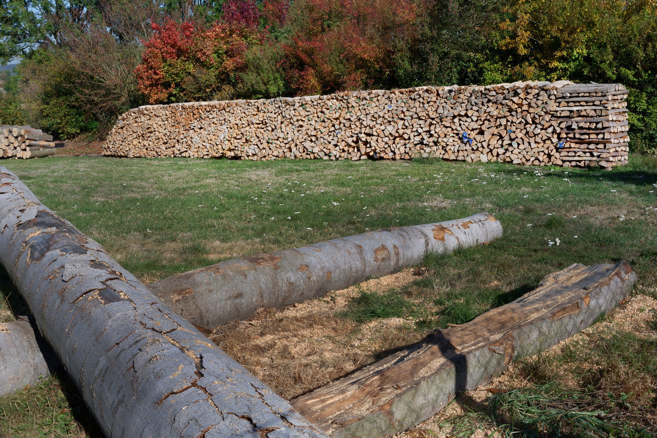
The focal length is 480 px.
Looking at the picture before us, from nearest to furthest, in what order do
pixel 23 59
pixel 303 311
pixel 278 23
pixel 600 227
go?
pixel 303 311
pixel 600 227
pixel 278 23
pixel 23 59

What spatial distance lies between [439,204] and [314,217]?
169 cm

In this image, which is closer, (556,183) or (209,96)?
(556,183)

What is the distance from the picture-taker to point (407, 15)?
44.7ft

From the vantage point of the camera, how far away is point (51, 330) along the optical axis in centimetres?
240

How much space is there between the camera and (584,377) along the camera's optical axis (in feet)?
8.18

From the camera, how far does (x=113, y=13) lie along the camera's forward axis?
26.1 metres

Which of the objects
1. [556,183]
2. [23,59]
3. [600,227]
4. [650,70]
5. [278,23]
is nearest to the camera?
[600,227]

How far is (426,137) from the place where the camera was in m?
11.2

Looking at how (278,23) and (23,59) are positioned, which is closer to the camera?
(278,23)

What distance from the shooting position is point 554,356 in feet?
8.71

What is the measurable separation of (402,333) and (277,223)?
9.61 feet

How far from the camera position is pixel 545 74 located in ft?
40.3

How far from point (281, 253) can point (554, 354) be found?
1.93 m

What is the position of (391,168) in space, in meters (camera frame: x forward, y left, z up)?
(10.04, -1.31, 1.06)

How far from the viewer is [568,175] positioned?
8383 mm

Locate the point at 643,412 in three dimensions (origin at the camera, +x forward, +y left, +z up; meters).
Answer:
(2.15, -1.40, -0.86)

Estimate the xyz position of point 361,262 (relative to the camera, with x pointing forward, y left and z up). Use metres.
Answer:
(3.89, -0.27, -0.35)

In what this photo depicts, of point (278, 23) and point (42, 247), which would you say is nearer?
point (42, 247)

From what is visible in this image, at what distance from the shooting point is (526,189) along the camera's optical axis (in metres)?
7.21

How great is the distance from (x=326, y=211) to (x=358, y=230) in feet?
3.29

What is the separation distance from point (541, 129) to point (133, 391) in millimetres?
9734

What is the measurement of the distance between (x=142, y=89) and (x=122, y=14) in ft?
33.2
